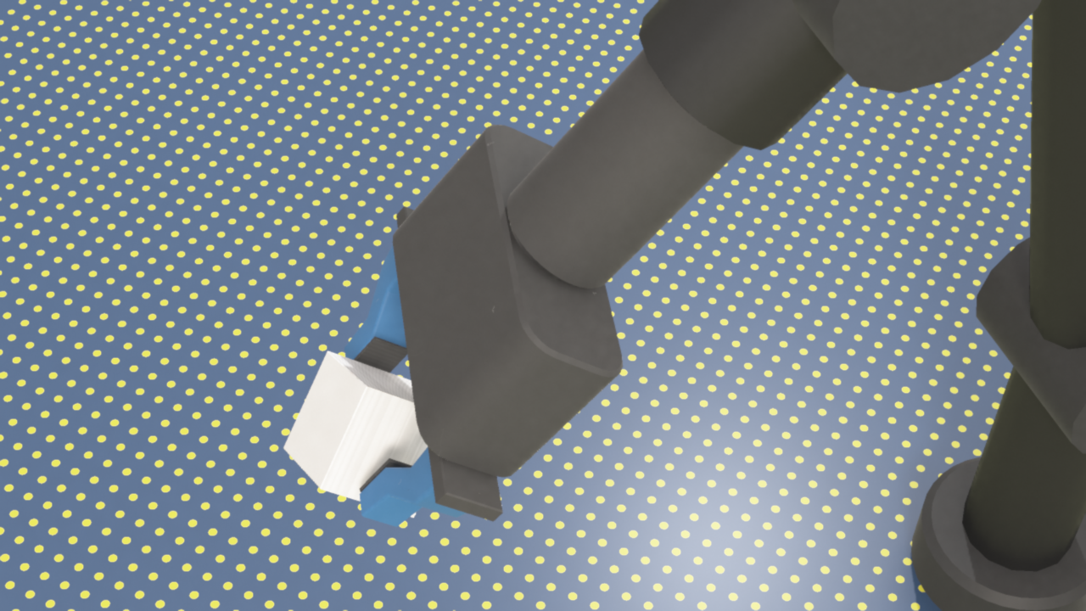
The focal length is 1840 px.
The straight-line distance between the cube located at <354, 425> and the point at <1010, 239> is 57cm.
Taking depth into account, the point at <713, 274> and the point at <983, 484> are 23cm apart.
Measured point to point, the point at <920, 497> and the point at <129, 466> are 40cm apart.
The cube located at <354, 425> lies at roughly 60cm from the camera.
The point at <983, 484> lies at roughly 85cm from the camera.
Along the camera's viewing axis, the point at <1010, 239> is 106cm out.
